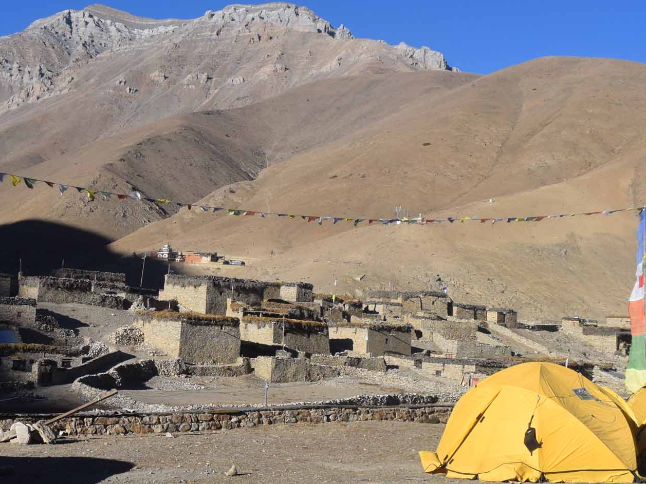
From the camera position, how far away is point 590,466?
1352cm

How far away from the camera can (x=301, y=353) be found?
2974 cm

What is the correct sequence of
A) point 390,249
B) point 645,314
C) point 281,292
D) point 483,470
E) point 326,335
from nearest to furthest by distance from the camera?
point 483,470 → point 645,314 → point 326,335 → point 281,292 → point 390,249

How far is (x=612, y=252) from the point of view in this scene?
6285 cm

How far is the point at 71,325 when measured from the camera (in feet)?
111

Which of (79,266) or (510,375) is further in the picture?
(79,266)

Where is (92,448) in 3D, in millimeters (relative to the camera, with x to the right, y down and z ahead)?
(-3423, 3084, 14101)

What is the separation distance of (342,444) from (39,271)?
52748 millimetres

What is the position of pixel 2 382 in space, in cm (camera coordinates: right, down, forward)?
(-773, 340, 2267)

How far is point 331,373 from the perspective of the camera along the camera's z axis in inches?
1089

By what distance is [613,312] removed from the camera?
55.0 meters

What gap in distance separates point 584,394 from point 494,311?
1111 inches

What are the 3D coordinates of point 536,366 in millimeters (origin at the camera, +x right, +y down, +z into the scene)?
(2985, 1762, 14079)

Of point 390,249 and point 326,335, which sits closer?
point 326,335

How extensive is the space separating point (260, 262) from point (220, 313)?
25.3 m

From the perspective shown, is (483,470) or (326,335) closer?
(483,470)

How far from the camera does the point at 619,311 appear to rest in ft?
181

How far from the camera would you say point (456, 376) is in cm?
2770

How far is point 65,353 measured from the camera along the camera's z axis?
88.0ft

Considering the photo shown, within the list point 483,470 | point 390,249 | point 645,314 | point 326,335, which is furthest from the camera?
point 390,249

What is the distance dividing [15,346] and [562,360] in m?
16.6

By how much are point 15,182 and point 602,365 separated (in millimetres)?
21865

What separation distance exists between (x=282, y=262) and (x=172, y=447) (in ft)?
144
